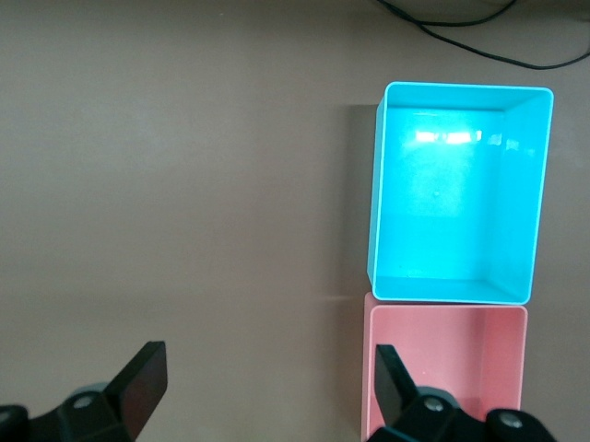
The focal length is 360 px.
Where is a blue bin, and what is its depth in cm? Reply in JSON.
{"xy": [462, 147], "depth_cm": 61.5}
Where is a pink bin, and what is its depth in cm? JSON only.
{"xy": [464, 350], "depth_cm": 65.1}
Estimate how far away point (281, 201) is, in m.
0.62
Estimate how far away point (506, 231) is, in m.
0.60
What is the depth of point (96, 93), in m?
0.61
